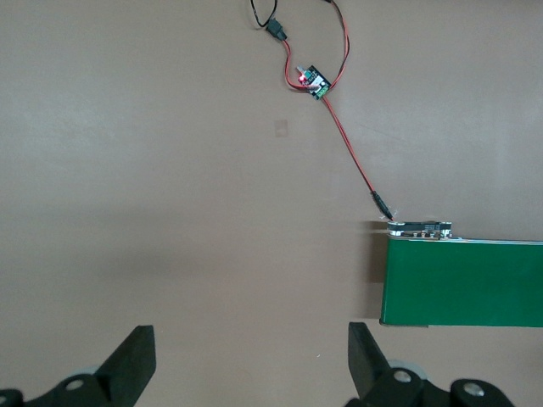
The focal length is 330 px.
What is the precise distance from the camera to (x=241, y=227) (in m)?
0.598

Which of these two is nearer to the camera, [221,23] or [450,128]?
[221,23]

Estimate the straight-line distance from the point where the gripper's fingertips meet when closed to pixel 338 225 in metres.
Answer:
0.459

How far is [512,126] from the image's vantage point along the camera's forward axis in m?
0.590

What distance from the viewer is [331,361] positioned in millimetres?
639

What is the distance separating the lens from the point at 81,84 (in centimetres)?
55.5

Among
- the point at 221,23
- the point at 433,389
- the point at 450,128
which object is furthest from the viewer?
the point at 450,128

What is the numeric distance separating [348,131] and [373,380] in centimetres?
51.6

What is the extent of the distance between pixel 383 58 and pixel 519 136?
0.289 meters

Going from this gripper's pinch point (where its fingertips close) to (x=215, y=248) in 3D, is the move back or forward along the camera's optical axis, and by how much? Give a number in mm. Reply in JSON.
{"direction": "forward", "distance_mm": 437}

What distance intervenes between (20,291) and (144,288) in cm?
22.5

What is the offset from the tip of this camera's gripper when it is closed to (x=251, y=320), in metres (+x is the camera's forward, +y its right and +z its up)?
(0.458, -0.033, -0.153)

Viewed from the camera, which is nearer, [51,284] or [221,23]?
[221,23]

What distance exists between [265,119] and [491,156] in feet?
1.374

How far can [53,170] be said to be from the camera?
572 mm

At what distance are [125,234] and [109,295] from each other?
0.120 metres

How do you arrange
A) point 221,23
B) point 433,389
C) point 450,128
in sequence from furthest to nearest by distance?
point 450,128
point 221,23
point 433,389

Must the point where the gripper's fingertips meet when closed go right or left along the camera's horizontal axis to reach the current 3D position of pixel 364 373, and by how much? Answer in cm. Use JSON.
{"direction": "right", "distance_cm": 4.4}

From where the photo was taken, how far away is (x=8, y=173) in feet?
1.866

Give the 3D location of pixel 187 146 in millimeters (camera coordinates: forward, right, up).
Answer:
(575, -153, 107)

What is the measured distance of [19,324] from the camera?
60.5cm

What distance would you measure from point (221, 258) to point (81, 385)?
504 mm

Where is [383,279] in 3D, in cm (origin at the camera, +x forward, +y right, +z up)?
(62.1, 20.6, -13.7)

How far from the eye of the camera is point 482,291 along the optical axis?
1.822 ft

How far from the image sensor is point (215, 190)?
0.587 m

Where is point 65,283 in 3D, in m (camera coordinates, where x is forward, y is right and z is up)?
(0.599, -0.383, -0.140)
